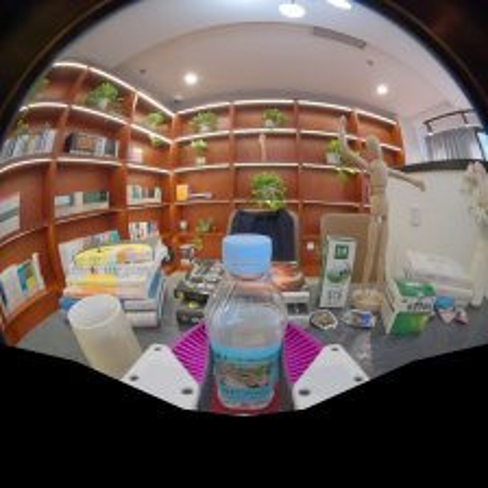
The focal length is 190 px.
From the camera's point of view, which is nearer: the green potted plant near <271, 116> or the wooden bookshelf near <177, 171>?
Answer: the green potted plant
